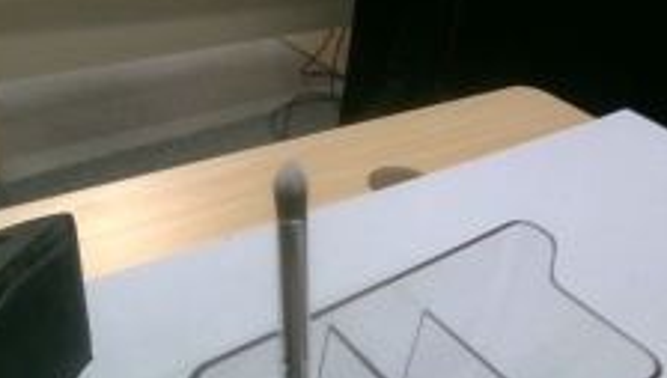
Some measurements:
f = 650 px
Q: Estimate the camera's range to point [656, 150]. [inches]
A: 20.0 inches or so.
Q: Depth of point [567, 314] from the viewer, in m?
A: It's 0.209 metres away.
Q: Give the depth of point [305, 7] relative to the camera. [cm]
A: It's about 174.2 centimetres away.
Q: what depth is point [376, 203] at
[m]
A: 0.388 metres.
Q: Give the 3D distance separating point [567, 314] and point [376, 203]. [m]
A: They're about 0.188 metres apart.
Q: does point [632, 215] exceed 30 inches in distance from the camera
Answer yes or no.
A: no
